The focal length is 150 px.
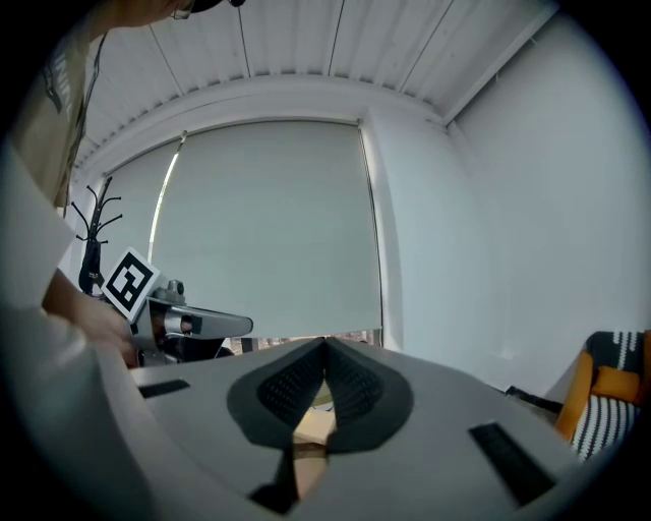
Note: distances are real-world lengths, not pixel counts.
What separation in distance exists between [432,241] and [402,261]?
11.29 inches

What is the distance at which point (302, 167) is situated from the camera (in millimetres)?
1044

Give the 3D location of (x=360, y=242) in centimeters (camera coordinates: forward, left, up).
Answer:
(102.1, -22.3, 11.5)

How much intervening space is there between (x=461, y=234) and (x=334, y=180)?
1.037 metres

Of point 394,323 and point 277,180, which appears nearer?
point 394,323

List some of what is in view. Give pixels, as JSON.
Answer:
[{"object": "tan slab", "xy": [316, 425]}]

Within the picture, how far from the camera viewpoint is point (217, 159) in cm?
96.0

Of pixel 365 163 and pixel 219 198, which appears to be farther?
pixel 365 163

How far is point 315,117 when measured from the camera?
3.664 feet

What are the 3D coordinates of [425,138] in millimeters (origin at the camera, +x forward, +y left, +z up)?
(1045, -895, 1103)

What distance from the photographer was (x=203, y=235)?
34.42 inches

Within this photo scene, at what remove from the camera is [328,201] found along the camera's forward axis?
1029 mm

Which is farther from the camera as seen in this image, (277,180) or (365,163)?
(365,163)

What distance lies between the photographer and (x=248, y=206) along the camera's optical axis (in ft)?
3.104

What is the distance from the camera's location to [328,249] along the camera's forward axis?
98.0 centimetres

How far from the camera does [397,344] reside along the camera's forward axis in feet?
2.631

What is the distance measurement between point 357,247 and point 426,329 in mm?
673

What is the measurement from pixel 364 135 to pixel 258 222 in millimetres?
1177
